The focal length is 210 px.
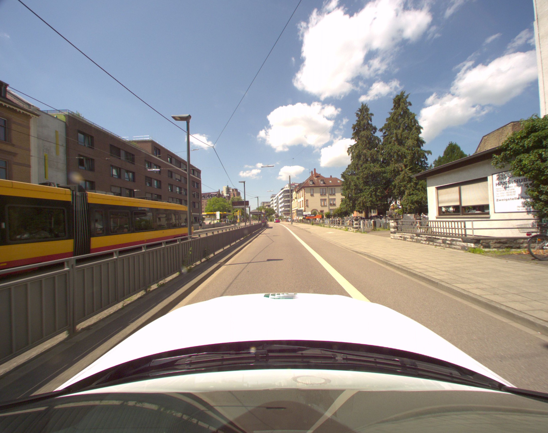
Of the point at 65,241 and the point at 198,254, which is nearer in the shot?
the point at 198,254

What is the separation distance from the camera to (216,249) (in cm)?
867

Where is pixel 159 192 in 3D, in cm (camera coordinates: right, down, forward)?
(-2360, -449, 4101)

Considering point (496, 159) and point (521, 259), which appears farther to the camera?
point (496, 159)

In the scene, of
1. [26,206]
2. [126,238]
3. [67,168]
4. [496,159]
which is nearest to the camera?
[26,206]

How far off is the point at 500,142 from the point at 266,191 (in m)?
46.4

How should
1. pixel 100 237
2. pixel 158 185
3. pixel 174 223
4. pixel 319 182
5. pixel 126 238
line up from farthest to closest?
pixel 319 182, pixel 158 185, pixel 174 223, pixel 126 238, pixel 100 237

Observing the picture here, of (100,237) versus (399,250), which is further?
(100,237)

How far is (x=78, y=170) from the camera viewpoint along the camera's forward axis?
24.4 meters

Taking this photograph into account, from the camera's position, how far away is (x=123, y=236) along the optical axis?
37.9 ft

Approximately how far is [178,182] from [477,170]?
52006 millimetres

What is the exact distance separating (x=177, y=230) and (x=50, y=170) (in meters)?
16.9

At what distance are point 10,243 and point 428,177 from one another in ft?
58.6

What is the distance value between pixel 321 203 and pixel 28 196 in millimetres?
62926

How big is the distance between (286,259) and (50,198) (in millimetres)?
9423

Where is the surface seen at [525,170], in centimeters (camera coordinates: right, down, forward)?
(768, -137, 637)

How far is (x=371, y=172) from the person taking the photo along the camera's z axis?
2438 centimetres

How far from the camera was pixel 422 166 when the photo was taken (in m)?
24.5

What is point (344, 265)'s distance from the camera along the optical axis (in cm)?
643

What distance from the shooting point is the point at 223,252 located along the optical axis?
8864 mm

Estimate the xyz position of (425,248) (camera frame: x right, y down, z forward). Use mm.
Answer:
(5776, 1280, 7994)

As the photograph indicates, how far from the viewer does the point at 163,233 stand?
613 inches

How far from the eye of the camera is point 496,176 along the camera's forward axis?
25.5ft
